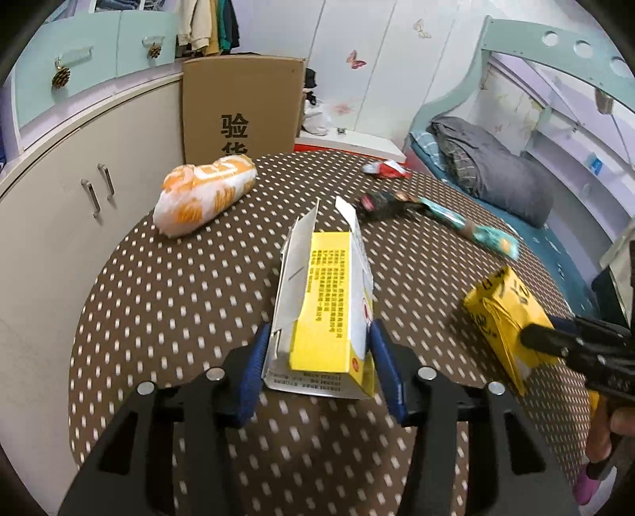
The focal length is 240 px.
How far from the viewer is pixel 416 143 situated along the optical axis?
138.9cm

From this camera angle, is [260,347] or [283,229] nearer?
[260,347]

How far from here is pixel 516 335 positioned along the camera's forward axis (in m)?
0.123

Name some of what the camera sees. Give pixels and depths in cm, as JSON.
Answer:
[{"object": "cardboard box", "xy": [242, 107], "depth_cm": 70.6}, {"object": "brown dotted table", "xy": [179, 301], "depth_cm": 14.0}, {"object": "bed", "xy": [496, 166], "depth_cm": 97.6}]

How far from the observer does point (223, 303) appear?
5.79 inches

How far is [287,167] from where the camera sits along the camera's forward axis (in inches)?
10.96

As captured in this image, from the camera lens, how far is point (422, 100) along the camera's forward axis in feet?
4.095

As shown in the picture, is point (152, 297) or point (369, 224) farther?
point (369, 224)

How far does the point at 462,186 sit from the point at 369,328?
127.0cm

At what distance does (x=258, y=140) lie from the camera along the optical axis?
32.46 inches

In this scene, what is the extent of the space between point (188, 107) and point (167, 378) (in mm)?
938

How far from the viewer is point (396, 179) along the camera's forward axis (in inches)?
12.40

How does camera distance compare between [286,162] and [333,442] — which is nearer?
[333,442]

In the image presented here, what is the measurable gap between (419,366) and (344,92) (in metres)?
1.609

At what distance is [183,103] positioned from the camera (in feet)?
2.119

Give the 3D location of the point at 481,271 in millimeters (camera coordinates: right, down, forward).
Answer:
(174, 7, 221)

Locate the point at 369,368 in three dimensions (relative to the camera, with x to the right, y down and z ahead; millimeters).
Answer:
(23, 48, 104)

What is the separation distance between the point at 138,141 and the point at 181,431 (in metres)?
0.756
